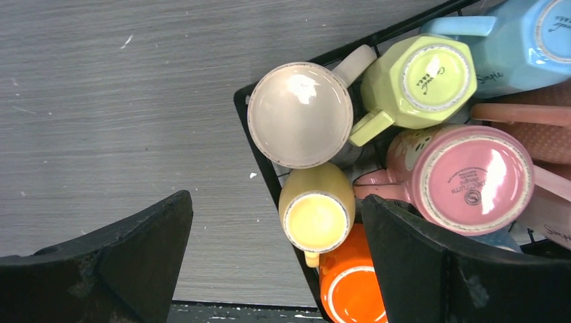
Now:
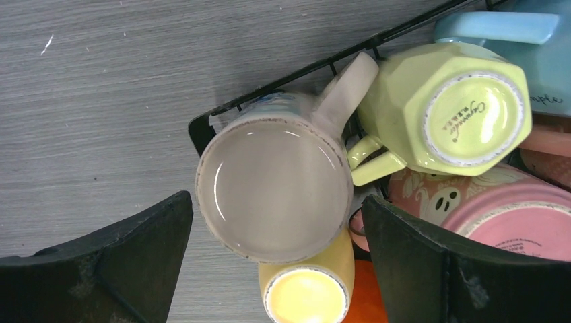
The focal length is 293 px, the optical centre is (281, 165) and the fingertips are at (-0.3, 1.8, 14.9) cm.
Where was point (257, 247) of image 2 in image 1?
[285, 155]
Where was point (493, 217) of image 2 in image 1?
[452, 146]
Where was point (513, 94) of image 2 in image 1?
[461, 60]
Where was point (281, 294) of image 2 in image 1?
[298, 217]
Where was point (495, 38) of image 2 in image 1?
[458, 33]
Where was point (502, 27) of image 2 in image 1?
[461, 25]
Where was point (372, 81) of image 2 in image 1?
[369, 63]
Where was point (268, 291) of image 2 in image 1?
[287, 211]
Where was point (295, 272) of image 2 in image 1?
[309, 196]
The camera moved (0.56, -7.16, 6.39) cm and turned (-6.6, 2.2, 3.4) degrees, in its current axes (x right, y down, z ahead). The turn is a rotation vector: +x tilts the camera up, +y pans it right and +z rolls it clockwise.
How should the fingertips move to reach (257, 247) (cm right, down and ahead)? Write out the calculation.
Match in image 1: (285, 155)
Lens distortion: small
With the camera's turn undone = (285, 155) rotated by (6.6, -2.2, -3.4) degrees = (272, 121)
Parallax in y = 121 − 247 = -126 px
Pixels from centre = 121 − 165 = -44 px
Depth = (focal length × move down − pixels from centre × move ahead) ÷ parallax = (293 × (-7.16) − (-44) × 6.39) ÷ (-126) = (-2097.88 − (-281.16)) ÷ (-126) = -1816.72 ÷ (-126) = 14.4 cm
Right of the camera = (x − centre x) × depth ÷ focal length = (257 − 281) × 14.4 ÷ 293 = -1.2 cm
Down from the camera = (y − centre y) × depth ÷ focal length = (247 − 165) × 14.4 ÷ 293 = 4.0 cm
From the fingertips = (right, down, depth) − fingertips = (-1.2, 4.0, 14.4) − (-0.3, 1.8, 14.9) = (-0.9, 2.2, -0.5) cm
Would closing now pinch that exact spot? maybe
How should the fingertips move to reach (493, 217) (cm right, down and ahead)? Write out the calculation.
Match in image 1: (452, 146)
Lens distortion: small
With the camera's turn undone = (452, 146) rotated by (6.6, -2.2, -3.4) degrees = (437, 103)
Parallax in y = 103 − 217 = -114 px
Pixels from centre = 103 − 165 = -62 px
Depth = (focal length × move down − pixels from centre × move ahead) ÷ parallax = (293 × (-7.16) − (-62) × 6.39) ÷ (-114) = (-2097.88 − (-396.18)) ÷ (-114) = -1701.7 ÷ (-114) = 14.9 cm
Right of the camera = (x − centre x) × depth ÷ focal length = (493 − 281) × 14.9 ÷ 293 = 10.8 cm
Down from the camera = (y − centre y) × depth ÷ focal length = (217 − 165) × 14.9 ÷ 293 = 2.6 cm
From the fingertips = (right, down, depth) − fingertips = (10.8, 2.6, 14.9) − (-0.3, 1.8, 14.9) = (11.1, 0.8, 0.0) cm
Would closing now pinch that exact spot? no
